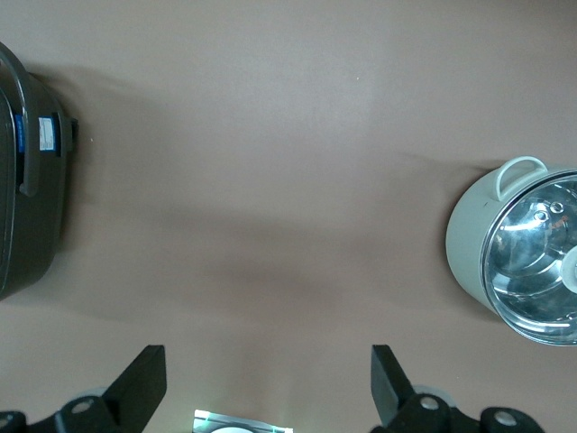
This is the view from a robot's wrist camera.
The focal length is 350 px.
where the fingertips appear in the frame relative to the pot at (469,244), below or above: Below
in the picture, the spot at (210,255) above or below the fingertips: Above
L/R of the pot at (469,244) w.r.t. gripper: Right
